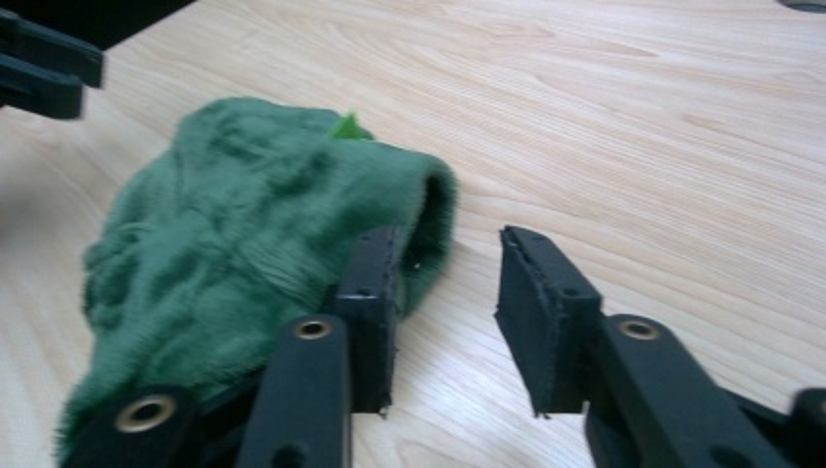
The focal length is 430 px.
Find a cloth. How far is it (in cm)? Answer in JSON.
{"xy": [217, 258], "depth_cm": 15.1}
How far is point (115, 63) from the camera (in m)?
0.425
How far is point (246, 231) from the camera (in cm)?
15.4
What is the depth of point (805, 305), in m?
0.157
